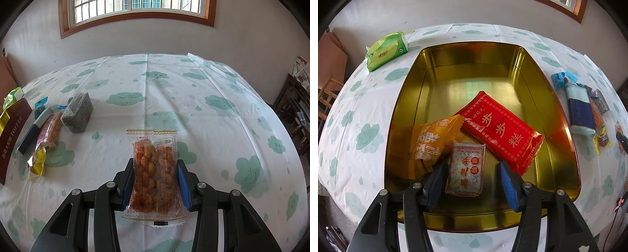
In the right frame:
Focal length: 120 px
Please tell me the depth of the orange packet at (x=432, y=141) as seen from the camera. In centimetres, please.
10.4 centimetres.
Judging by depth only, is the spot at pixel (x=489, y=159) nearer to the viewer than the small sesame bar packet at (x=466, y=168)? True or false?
False.
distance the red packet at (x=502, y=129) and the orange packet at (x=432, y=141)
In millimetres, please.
74 millimetres.
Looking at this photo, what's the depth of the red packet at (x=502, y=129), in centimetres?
12.9 centimetres.
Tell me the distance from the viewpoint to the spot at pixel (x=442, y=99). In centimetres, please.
16.8 centimetres.
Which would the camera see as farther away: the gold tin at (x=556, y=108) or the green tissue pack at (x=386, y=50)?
The green tissue pack.
